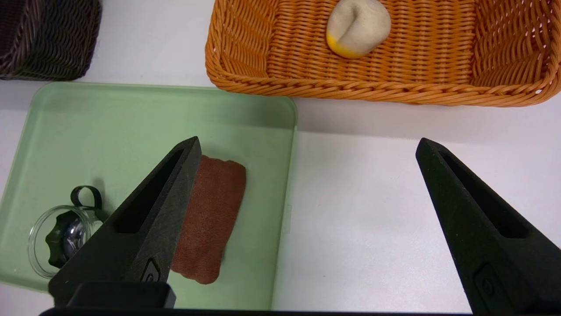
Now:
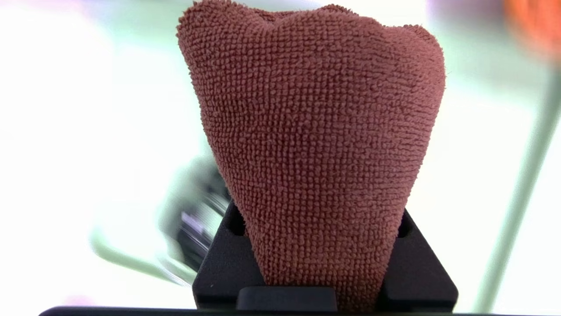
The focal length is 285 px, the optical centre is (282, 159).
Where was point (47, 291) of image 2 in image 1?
out of view
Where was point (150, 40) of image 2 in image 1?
[64, 114]
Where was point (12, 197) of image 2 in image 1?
out of view
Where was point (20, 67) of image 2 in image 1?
out of view
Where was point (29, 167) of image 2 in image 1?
out of view
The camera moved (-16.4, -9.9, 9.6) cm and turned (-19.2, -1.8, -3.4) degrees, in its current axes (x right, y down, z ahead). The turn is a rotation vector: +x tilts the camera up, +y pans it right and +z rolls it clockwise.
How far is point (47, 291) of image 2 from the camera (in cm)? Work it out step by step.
Same point in image 1: out of view, so can't triangulate
Depth ≈ 32.9 cm
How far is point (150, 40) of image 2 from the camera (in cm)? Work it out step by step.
Same point in image 1: (64, 114)
Lens distortion: small
Corrected for the turn = (64, 114) rotated by (19.2, 1.8, 3.4) degrees = (58, -6)
Shift in x = 58 - 150 = -92 px
Pixels from centre = 58 - 282 = -224 px
Depth = (focal length × move right - pixels from centre × move ahead) / shift = (285 × (-16.4) - (-224) × 9.6) / (-92) = (-4674 - (-2150.4)) / (-92) = -2523.6 / (-92) = 27.4 cm
